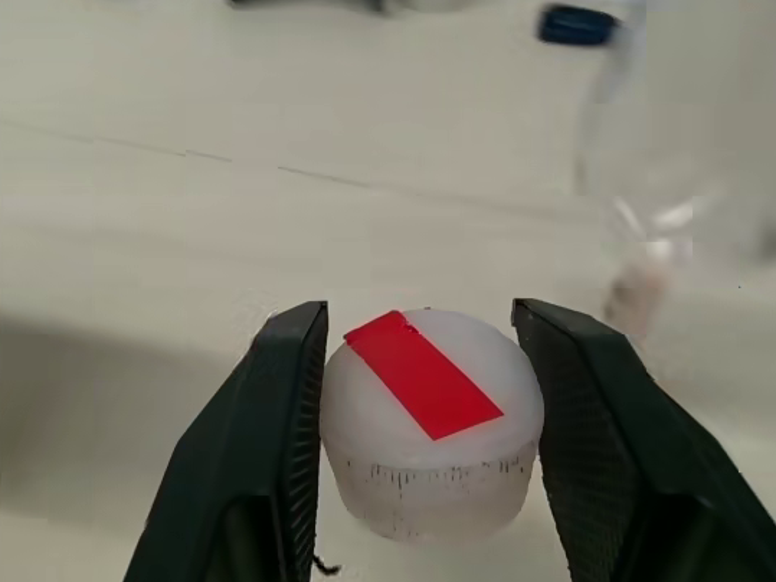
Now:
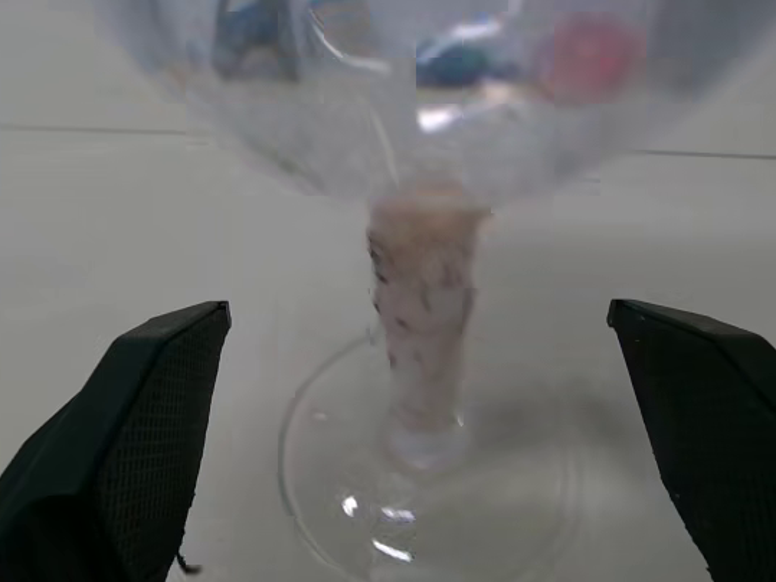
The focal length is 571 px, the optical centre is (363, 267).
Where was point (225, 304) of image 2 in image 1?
on the gripper
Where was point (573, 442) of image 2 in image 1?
hidden
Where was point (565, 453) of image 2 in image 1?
hidden
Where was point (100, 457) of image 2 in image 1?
on the gripper
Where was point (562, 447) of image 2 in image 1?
hidden
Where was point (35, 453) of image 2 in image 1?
on the gripper
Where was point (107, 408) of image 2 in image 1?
on the gripper
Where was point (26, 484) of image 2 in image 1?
on the gripper
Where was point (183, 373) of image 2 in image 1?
on the gripper
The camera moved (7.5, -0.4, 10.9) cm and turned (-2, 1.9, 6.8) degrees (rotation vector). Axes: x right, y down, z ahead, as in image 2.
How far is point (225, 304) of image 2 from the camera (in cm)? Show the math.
In image 1: it moves with the camera, so can't triangulate
Depth: about 9.8 cm
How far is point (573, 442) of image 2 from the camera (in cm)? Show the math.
In image 1: hidden, so can't triangulate
Depth: about 13.5 cm
